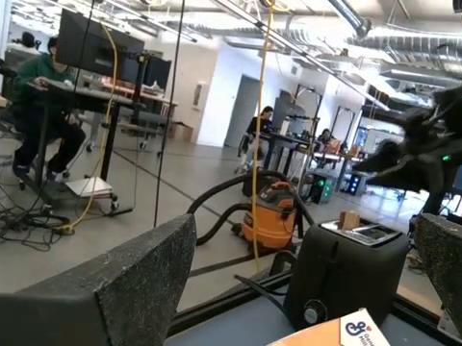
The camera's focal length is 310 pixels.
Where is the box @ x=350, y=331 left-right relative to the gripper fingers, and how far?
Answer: Right: 0.052m
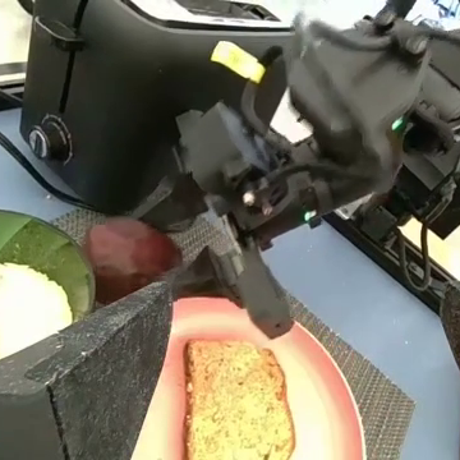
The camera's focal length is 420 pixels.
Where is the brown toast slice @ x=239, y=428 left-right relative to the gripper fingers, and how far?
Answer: Left: 0.034m
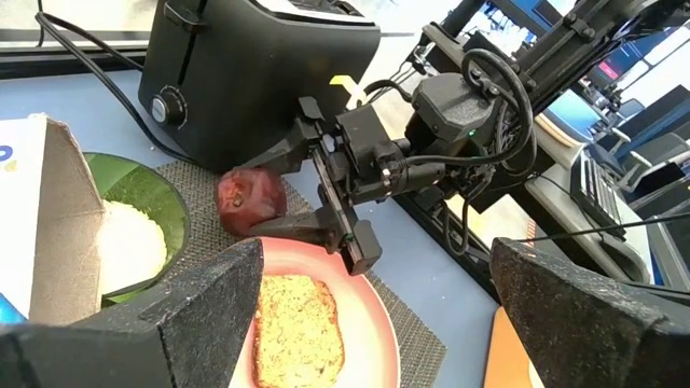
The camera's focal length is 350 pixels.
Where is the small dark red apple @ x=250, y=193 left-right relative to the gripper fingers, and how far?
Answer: Left: 0.094m
